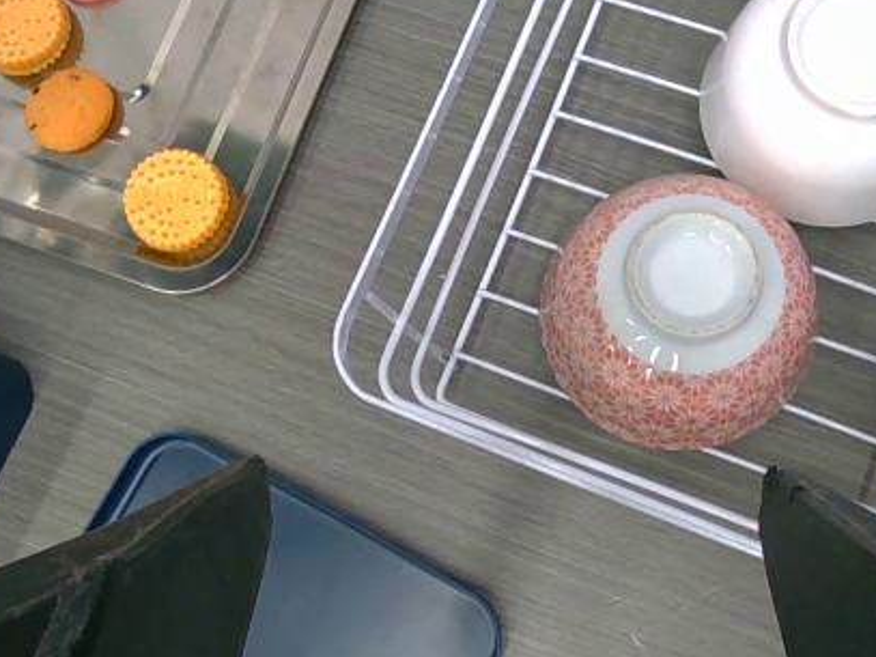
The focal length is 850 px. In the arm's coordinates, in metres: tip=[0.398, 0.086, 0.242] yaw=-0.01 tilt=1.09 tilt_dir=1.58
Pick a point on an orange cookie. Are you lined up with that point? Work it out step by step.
Orange cookie: at (18, 24)
Going straight down, the gripper lands at: (536, 537)
Error right in the image: about -0.251 m
Error up in the image: about 0.242 m
Image right, in the arm's axes = (cos(yaw), sin(yaw)) = (cos(-0.01), sin(-0.01)) = (1.000, -0.010)
Image up, in the arm's axes = (-sin(yaw), cos(yaw)) = (0.010, 1.000)
Move = error right * image right + error up * image up = -0.251 * (1.000, -0.010) + 0.242 * (0.010, 1.000) = (-0.249, 0.245) m
Goal = tip + move = (0.398, 0.086) + (-0.249, 0.245) = (0.149, 0.331) m
Distance to move = sqrt((-0.249)^2 + 0.245^2) = 0.349 m
Lined up (within 0.02 m)? 0.349 >= 0.02, so no
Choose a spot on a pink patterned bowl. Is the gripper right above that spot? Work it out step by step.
Pink patterned bowl: at (679, 294)
Going straight down, the gripper lands at: (536, 537)
Error right in the image: about 0.053 m
Error up in the image: about 0.083 m
Image right, in the arm's axes = (cos(yaw), sin(yaw)) = (cos(-0.01), sin(-0.01)) = (1.000, -0.010)
Image up, in the arm's axes = (-sin(yaw), cos(yaw)) = (0.010, 1.000)
Move = error right * image right + error up * image up = 0.053 * (1.000, -0.010) + 0.083 * (0.010, 1.000) = (0.054, 0.082) m
Goal = tip + move = (0.398, 0.086) + (0.054, 0.082) = (0.452, 0.168) m
Distance to move = sqrt(0.054^2 + 0.082^2) = 0.098 m
Lined up (within 0.02 m)? 0.098 >= 0.02, so no
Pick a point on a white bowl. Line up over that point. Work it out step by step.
White bowl: at (836, 93)
Going straight down, the gripper lands at: (536, 537)
Error right in the image: about 0.114 m
Error up in the image: about 0.161 m
Image right, in the arm's axes = (cos(yaw), sin(yaw)) = (cos(-0.01), sin(-0.01)) = (1.000, -0.010)
Image up, in the arm's axes = (-sin(yaw), cos(yaw)) = (0.010, 1.000)
Move = error right * image right + error up * image up = 0.114 * (1.000, -0.010) + 0.161 * (0.010, 1.000) = (0.116, 0.160) m
Goal = tip + move = (0.398, 0.086) + (0.116, 0.160) = (0.514, 0.246) m
Distance to move = sqrt(0.116^2 + 0.160^2) = 0.198 m
Lined up before moving (within 0.02 m)? 0.198 >= 0.02, so no
